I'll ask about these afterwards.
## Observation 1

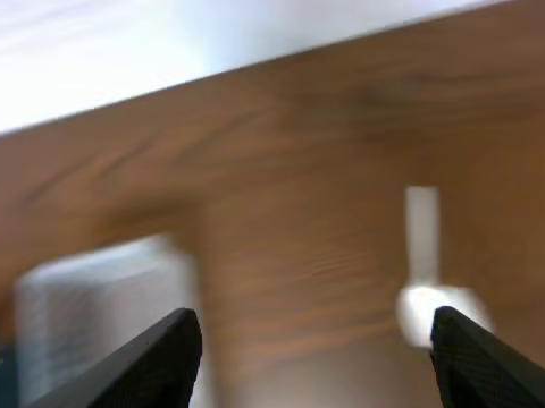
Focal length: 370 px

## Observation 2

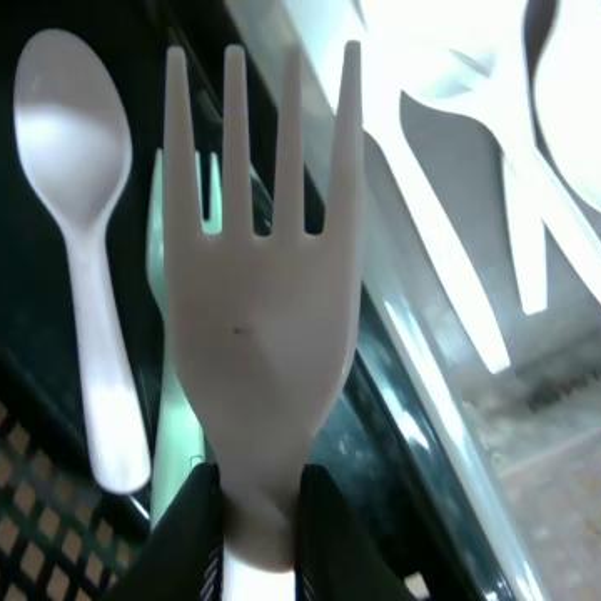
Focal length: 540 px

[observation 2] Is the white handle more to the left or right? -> left
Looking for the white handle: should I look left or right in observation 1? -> right
